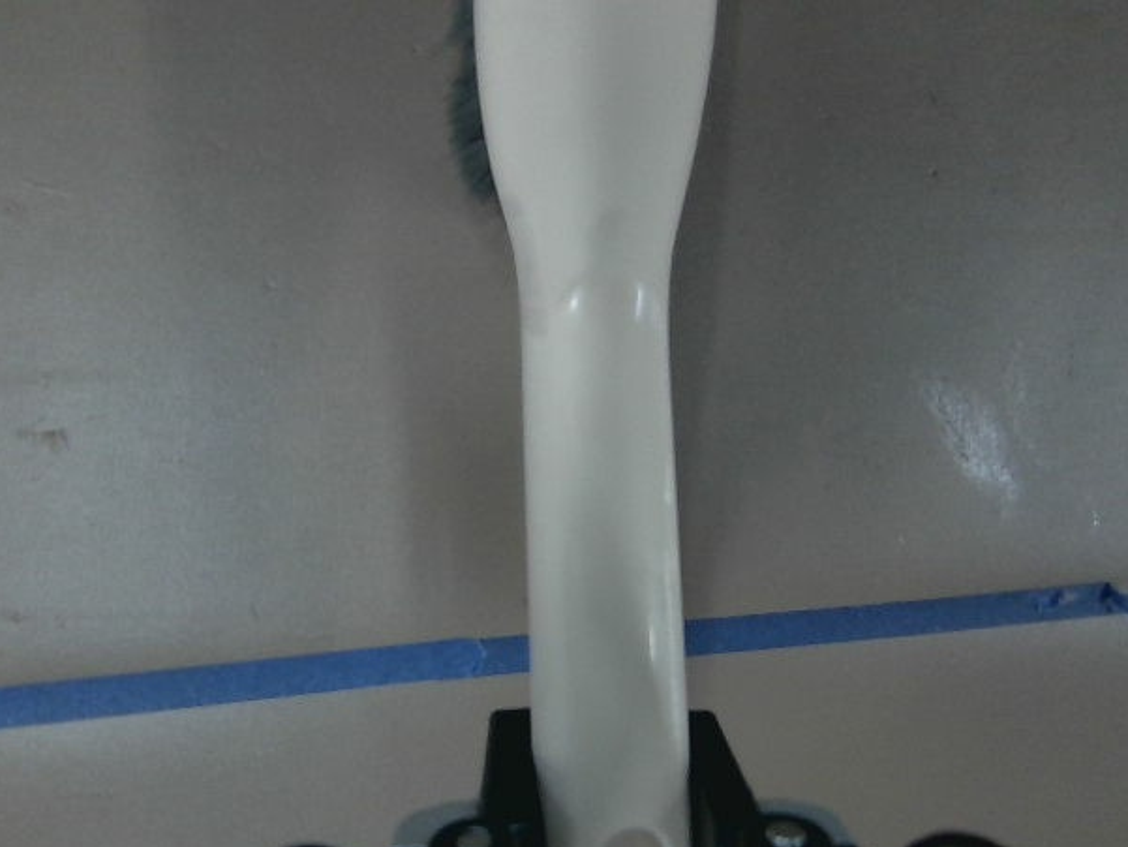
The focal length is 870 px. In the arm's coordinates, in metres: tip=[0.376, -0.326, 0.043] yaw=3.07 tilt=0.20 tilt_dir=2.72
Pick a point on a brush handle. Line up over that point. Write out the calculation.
Brush handle: pixel (590, 83)
Spot straight below the gripper: (601, 765)
Offset right in the picture ~ -0.002 m
Offset up in the picture ~ 0.116 m
Picture right, in the arm's axes = (cos(yaw), sin(yaw)) = (cos(3.07), sin(3.07)) = (-0.997, 0.072)
Picture up, in the arm's axes = (-sin(yaw), cos(yaw)) = (-0.072, -0.997)
Move = offset right * picture right + offset up * picture up = -0.002 * (-0.997, 0.072) + 0.116 * (-0.072, -0.997) = (-0.006, -0.116) m
Goal = tip + move = (0.376, -0.326) + (-0.006, -0.116) = (0.370, -0.442) m
Length of the move = sqrt((-0.006)**2 + (-0.116)**2) = 0.116 m
Lined up already (within 0.02 m)? 0.116 >= 0.02, so no
